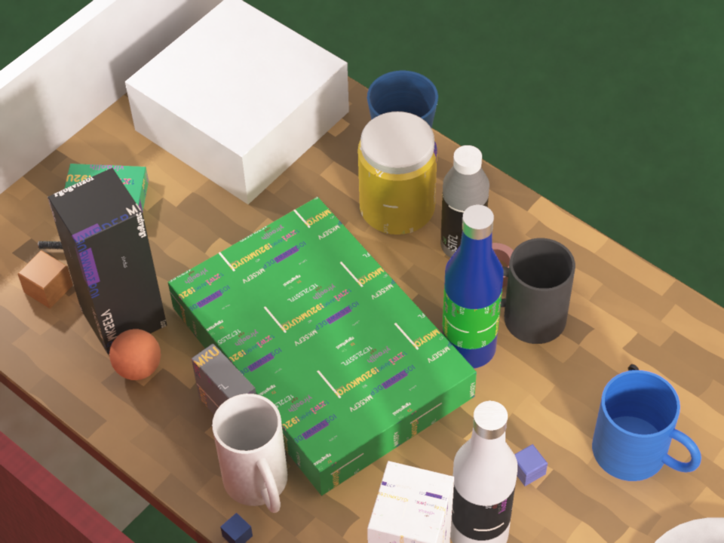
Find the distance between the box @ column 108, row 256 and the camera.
5.1 ft

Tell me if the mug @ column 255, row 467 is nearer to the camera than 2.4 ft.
No

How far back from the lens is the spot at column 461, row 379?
5.2 ft

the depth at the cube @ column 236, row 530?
5.0 ft

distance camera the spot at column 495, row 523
4.8 ft

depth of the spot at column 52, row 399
5.4 ft

